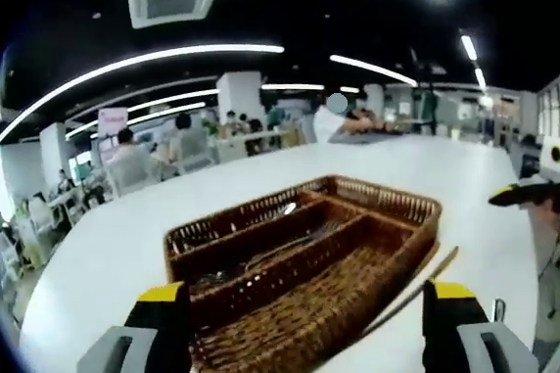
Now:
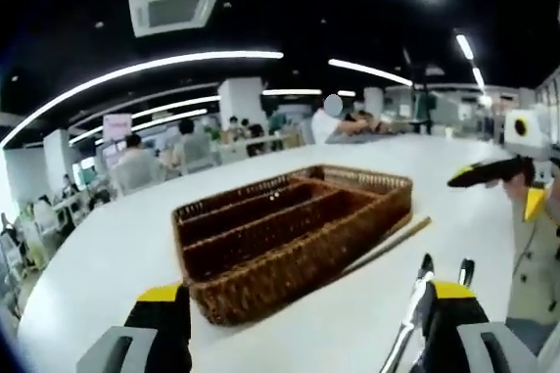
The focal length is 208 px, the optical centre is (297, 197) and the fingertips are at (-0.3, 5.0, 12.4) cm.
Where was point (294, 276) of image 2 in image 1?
[322, 339]
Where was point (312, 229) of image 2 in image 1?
[334, 266]
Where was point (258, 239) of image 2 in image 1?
[272, 282]
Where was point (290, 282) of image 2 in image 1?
[317, 345]
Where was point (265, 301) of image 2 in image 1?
[289, 368]
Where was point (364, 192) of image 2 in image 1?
[393, 221]
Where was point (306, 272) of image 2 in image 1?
[337, 332]
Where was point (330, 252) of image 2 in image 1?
[364, 307]
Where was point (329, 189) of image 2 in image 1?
[351, 214]
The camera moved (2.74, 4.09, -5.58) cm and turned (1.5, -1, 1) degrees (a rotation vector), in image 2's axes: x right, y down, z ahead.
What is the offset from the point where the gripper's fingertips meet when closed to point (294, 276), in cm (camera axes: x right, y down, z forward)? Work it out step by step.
In image 1: (322, 339)
Lens distortion: too large to triangulate
Depth ≈ 18.6 cm
Right of the camera ≈ -0.4 cm
Down from the camera ≈ 7.5 cm
From the fingertips = (right, down, depth) - fingertips = (-0.4, 7.5, 18.6) - (-0.3, 5.0, 12.4) = (-0.1, 2.5, 6.2) cm
Would the fingertips close on that exact spot? no
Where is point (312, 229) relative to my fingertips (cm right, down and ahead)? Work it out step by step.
In image 1: (334, 266)
Lens distortion: small
Corrected for the turn = (334, 266) rotated by (-1.5, 1, -1) degrees = (339, 272)
Disparity in y = 272 - 229 = 43 px
Pixels from centre = 272 - 197 = 75 px
Depth = (focal length * move down - pixels from centre * move ahead) / disparity = (208 * 4.09 - 75 * (-5.58)) / 43 = (850.72 - (-418.5)) / 43 = 1269.22 / 43 = 29.5 cm
Right of the camera = (x - centre x) * depth / focal length = (312 - 297) * 29.5 / 208 = 2.1 cm
Down from the camera = (y - centre y) * depth / focal length = (229 - 197) * 29.5 / 208 = 4.5 cm
From the fingertips = (right, down, depth) - fingertips = (2.1, 4.5, 29.5) - (-0.3, 5.0, 12.4) = (2.4, -0.5, 17.1) cm
Would the fingertips close on that exact spot? no
